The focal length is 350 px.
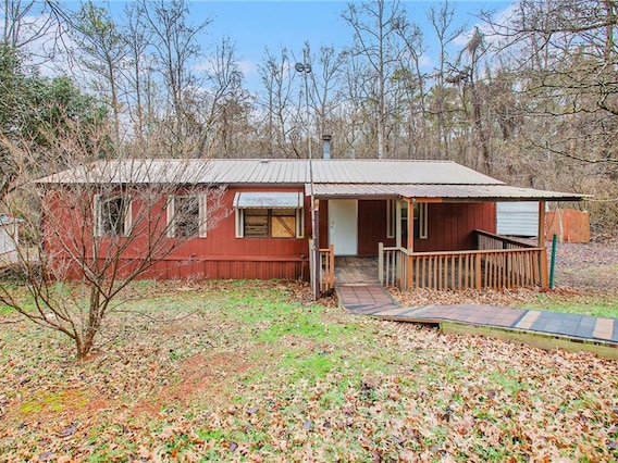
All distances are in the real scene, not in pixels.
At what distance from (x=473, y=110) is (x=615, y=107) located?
14.5m

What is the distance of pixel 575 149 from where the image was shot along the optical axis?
9554 millimetres

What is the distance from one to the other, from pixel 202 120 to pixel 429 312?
1681 cm

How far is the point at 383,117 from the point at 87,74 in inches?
739

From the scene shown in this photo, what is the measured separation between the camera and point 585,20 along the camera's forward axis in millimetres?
5637

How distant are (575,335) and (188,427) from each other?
499cm

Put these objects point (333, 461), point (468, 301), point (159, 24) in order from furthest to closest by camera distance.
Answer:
1. point (159, 24)
2. point (468, 301)
3. point (333, 461)

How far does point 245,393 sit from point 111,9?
4398 millimetres

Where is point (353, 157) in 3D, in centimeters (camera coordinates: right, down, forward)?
(259, -442, 2104)

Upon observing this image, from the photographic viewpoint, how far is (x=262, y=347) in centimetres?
498

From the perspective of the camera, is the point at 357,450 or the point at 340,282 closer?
the point at 357,450

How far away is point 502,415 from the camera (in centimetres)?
337

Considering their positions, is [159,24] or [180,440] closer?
[180,440]

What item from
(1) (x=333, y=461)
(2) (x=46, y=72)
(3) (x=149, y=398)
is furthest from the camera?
(2) (x=46, y=72)

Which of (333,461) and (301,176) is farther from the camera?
(301,176)

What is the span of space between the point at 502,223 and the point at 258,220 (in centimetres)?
1204

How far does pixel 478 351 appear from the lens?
476 cm

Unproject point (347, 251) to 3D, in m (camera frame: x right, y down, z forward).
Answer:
(1.18, 0.63, 10.98)

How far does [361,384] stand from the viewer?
387 centimetres

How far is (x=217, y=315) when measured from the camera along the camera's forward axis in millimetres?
6685

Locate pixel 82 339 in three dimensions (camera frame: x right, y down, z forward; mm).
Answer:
(-3073, 1466, 4633)

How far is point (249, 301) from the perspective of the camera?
797 cm

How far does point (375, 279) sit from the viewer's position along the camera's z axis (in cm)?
884
